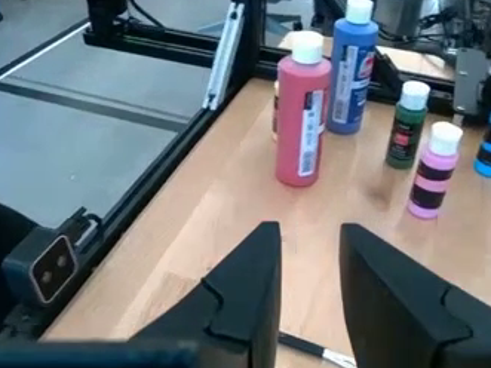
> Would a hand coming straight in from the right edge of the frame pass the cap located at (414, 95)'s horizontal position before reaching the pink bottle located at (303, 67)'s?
yes
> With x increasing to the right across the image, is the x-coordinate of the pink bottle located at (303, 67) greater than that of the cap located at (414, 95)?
no
